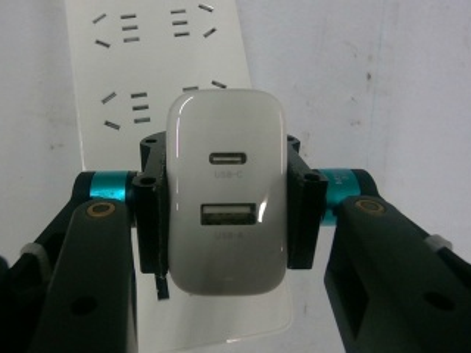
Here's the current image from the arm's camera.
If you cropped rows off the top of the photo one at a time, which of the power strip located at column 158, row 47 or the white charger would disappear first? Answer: The power strip.
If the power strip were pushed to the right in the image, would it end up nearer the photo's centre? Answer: Yes.
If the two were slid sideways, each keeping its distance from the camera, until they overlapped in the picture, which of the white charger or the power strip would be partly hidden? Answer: The power strip.
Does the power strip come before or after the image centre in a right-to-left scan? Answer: After.
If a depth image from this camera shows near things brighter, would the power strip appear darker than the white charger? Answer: Yes.
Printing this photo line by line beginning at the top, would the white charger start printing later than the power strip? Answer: Yes.
